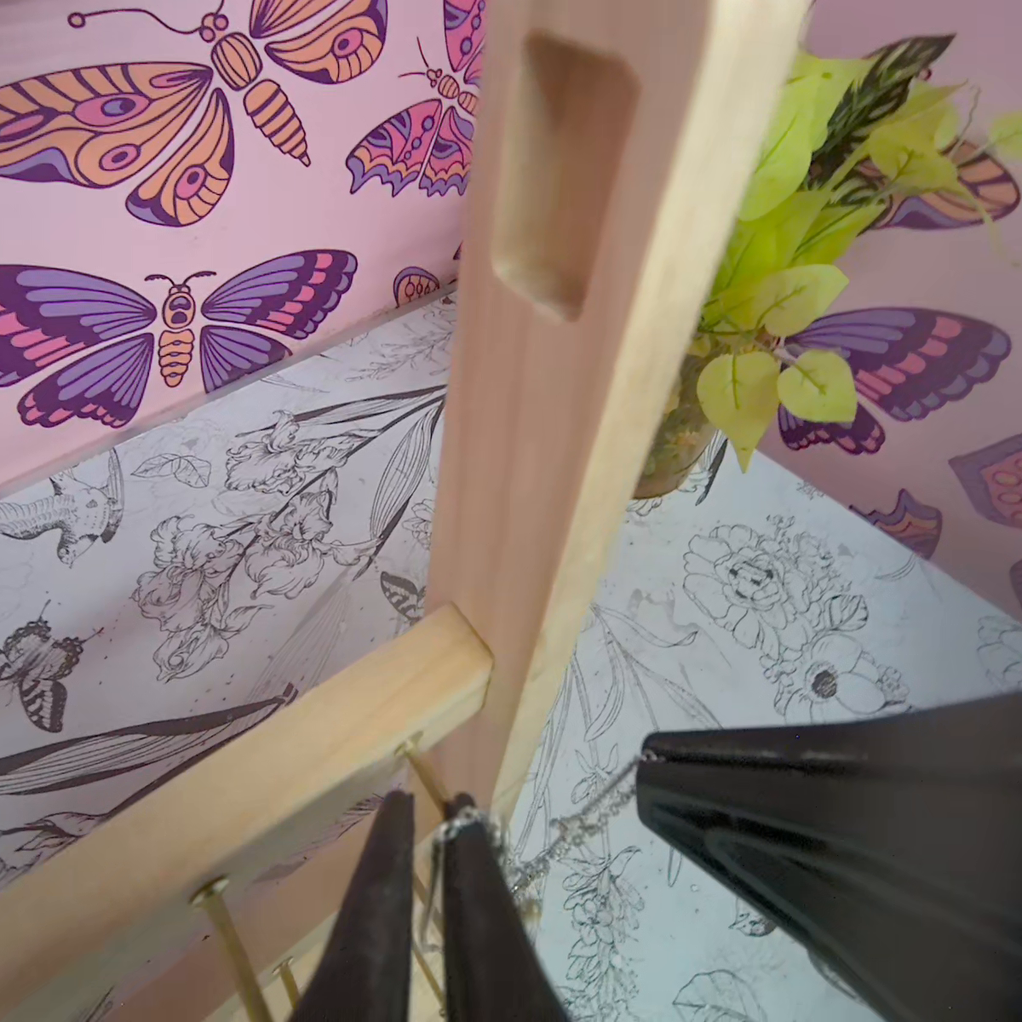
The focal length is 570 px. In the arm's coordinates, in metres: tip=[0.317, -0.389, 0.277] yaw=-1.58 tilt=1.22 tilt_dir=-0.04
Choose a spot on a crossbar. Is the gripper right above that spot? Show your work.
Crossbar: at (171, 841)
Spot straight below the gripper: (398, 992)
Offset right in the picture ≈ -0.042 m
Offset up in the picture ≈ -0.003 m
Picture right, in the arm's axes = (cos(yaw), sin(yaw)) = (cos(-1.58), sin(-1.58)) = (-0.009, -1.000)
Picture up, in the arm's axes = (-sin(yaw), cos(yaw)) = (1.000, -0.009)
Move = offset right × picture right + offset up × picture up = -0.042 × (-0.009, -1.000) + (-0.003) × (1.000, -0.009) = (-0.003, 0.042) m
Goal = tip + move = (0.317, -0.389) + (-0.003, 0.042) = (0.314, -0.347) m
Length of the move = √((-0.003)² + 0.042²) = 0.042 m
Lined up (within 0.02 m)? 0.042 ≥ 0.02, so no
